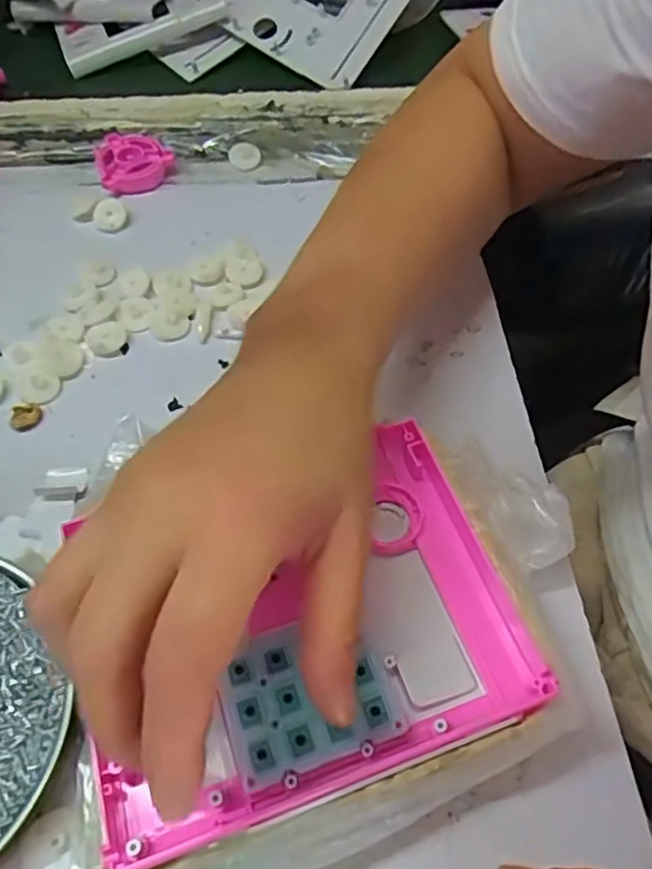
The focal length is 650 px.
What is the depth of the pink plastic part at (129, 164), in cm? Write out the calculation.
Endpoints: (95, 164), (175, 164)
Actual size ≈ 5.9 cm
Apparent size = 175 − 95 = 80 px
Depth = focal length × actual size ÷ apparent size = 650 × 5.9 ÷ 80 = 47.9 cm
